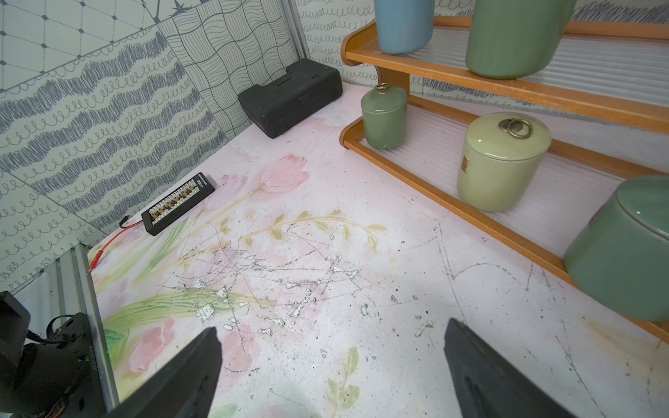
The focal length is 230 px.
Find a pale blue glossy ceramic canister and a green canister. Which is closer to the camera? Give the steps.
Pale blue glossy ceramic canister: pixel (405, 18), depth ≈ 28.9 cm
Green canister: pixel (384, 100), depth ≈ 37.1 cm
Compare the depths: 28.9 < 37.1
Answer: pale blue glossy ceramic canister
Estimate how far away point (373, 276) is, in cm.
30.5
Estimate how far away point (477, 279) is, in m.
0.27
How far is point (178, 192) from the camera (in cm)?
50.5
